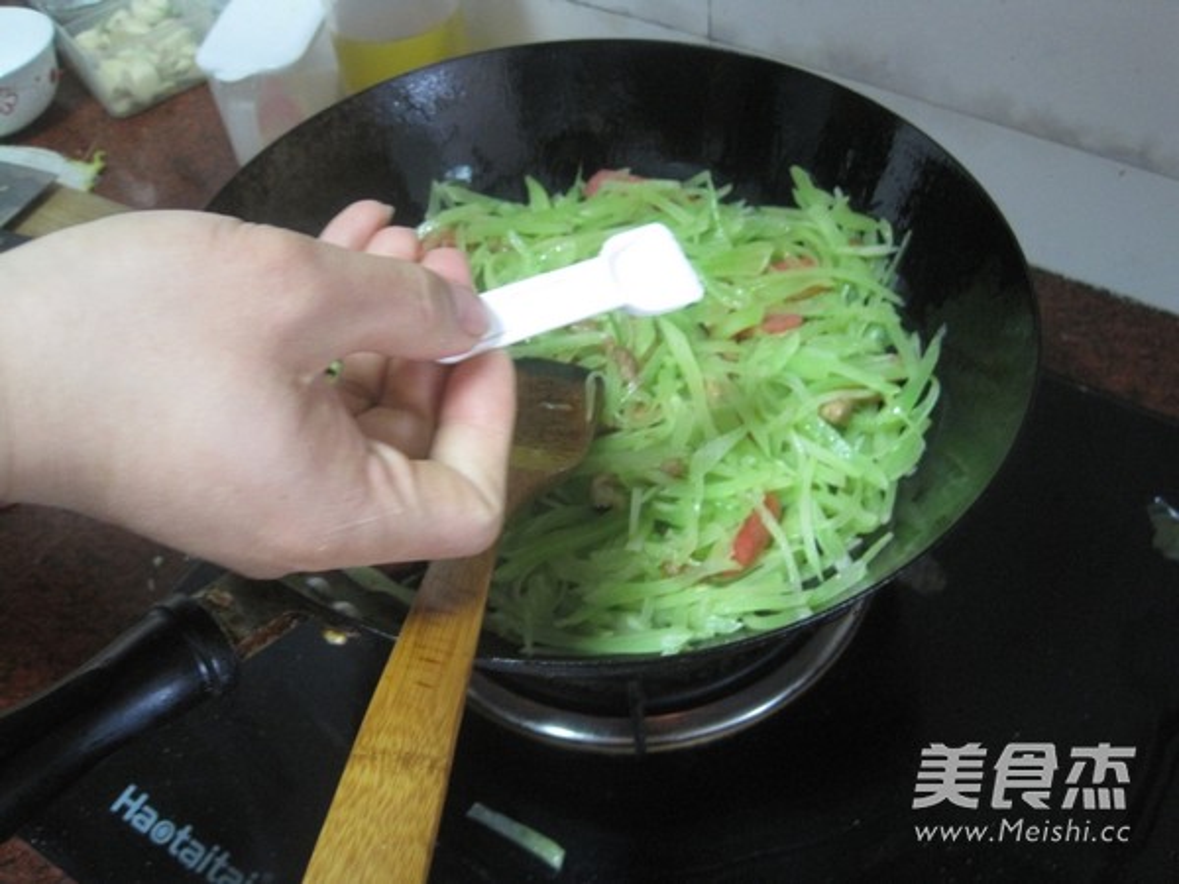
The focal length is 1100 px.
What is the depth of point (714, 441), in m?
0.360
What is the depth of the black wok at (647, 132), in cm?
39.9
